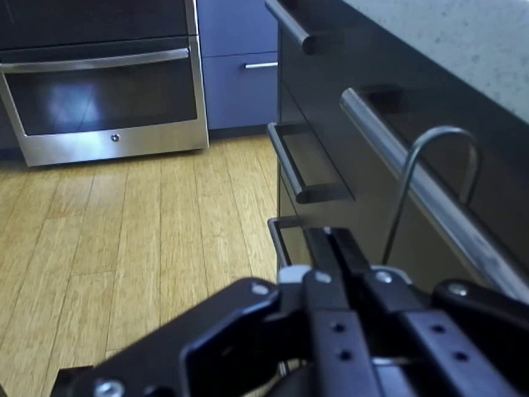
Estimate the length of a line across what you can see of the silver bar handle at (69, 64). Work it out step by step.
Actual size ≈ 64.5 cm
Edge pixels: (1, 70), (189, 54)
Apparent size = √((189 - 1)² + (70 - 54)²) = 189 px
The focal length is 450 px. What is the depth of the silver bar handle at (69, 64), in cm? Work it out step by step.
Distance from the camera = focal length × actual size / apparent size = 450 × 64.5 / 189 = 153.6 cm
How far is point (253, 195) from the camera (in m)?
1.59
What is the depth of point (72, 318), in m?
1.17
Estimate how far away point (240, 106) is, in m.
1.79
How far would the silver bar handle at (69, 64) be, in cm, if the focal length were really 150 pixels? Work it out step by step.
Distance from the camera = focal length × actual size / apparent size = 150 × 64.5 / 189 = 51.2 cm
